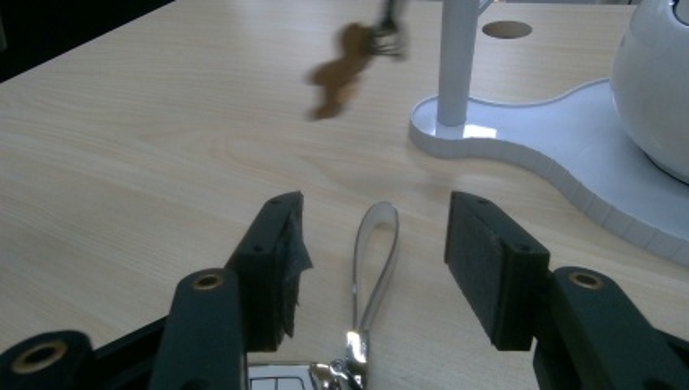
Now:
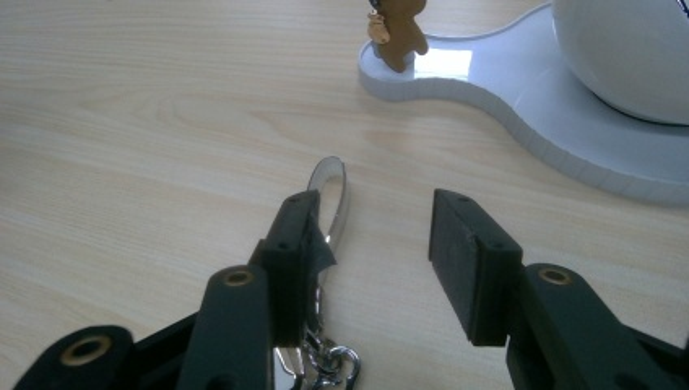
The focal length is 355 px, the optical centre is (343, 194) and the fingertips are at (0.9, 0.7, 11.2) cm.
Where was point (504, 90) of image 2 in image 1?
[558, 153]
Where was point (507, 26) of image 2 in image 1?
[560, 97]
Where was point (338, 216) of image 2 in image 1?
[388, 264]
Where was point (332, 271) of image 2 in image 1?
[378, 321]
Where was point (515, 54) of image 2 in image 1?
[569, 122]
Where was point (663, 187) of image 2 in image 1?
out of view
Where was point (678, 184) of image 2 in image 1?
out of view
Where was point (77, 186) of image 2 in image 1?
[124, 209]
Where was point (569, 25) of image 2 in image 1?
[630, 96]
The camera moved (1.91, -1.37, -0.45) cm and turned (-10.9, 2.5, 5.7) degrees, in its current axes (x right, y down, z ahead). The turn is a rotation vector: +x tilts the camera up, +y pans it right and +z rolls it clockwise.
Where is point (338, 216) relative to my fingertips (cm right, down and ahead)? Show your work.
Same point in image 1: (388, 264)
Lens distortion: small
Without the rotation = (388, 264) rotated by (10.9, -2.5, -5.7) degrees = (375, 192)
Disparity in x = 375 - 338 = 37 px
Pixels from centre = 375 - 343 = 32 px
Depth = (focal length × move right - pixels from centre × move ahead) / disparity = (355 × 1.91 - 32 × (-0.45)) / 37 = (678.05 - (-14.4)) / 37 = 692.45 / 37 = 18.7 cm
Right of the camera = (x - centre x) × depth / focal length = (338 - 343) × 18.7 / 355 = -0.3 cm
Down from the camera = (y - centre y) × depth / focal length = (216 - 194) × 18.7 / 355 = 1.2 cm
Offset = (right, down, depth) - fingertips = (-0.3, 1.2, 18.7) - (0.9, 0.7, 11.2) = (-1.2, 0.5, 7.5) cm
Between the fingers? no
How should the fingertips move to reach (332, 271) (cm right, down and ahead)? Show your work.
Same point in image 1: (378, 321)
Lens distortion: small
Without the rotation = (378, 321) rotated by (10.9, -2.5, -5.7) degrees = (370, 246)
Disparity in x = 370 - 332 = 38 px
Pixels from centre = 370 - 343 = 27 px
Depth = (focal length × move right - pixels from centre × move ahead) / disparity = (355 × 1.91 - 27 × (-0.45)) / 38 = (678.05 - (-12.15)) / 38 = 690.2 / 38 = 18.2 cm
Right of the camera = (x - centre x) × depth / focal length = (332 - 343) × 18.2 / 355 = -0.6 cm
Down from the camera = (y - centre y) × depth / focal length = (271 - 194) × 18.2 / 355 = 3.9 cm
Offset = (right, down, depth) - fingertips = (-0.6, 3.9, 18.2) - (0.9, 0.7, 11.2) = (-1.5, 3.2, 7.0) cm
Between the fingers? no
